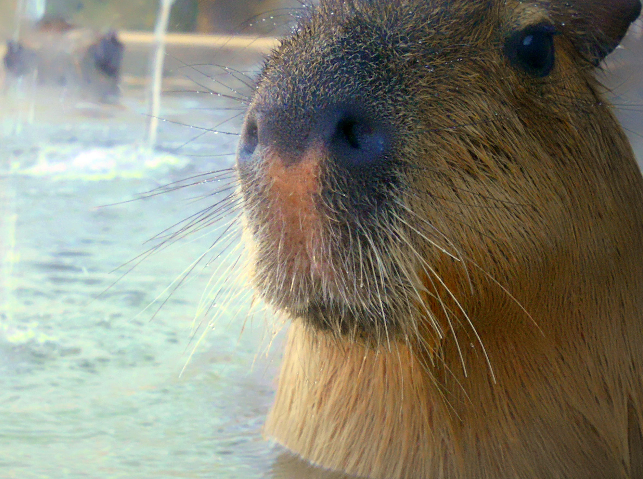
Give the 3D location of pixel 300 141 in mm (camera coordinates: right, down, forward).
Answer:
(-29, -131, 1328)

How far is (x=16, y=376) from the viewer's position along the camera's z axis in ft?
7.44

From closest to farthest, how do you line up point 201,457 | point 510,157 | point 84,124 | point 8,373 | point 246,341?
point 510,157
point 201,457
point 8,373
point 246,341
point 84,124

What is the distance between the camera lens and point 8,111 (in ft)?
19.6

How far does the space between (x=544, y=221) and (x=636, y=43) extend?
4.18 m

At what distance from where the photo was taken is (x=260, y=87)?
59.6 inches

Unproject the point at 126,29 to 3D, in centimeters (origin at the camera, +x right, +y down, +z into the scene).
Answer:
(-135, -145, 684)

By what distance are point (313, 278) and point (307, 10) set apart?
1.81ft

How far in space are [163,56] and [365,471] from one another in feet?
17.6

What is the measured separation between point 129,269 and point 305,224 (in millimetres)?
1958

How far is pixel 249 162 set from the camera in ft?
4.66

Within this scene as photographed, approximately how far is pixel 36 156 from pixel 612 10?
365 cm

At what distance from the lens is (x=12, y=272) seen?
3.05 m

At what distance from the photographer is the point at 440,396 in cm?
168

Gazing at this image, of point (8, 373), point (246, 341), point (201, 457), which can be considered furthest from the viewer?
point (246, 341)

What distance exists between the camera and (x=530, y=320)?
5.45 feet

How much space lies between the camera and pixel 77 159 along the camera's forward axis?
496 cm

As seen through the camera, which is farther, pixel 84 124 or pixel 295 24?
pixel 84 124

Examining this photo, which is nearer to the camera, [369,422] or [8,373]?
[369,422]

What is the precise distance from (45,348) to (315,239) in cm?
133

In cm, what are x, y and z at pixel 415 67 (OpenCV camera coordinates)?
(14, -25, 147)

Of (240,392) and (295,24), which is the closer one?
(295,24)

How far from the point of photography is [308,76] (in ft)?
4.49
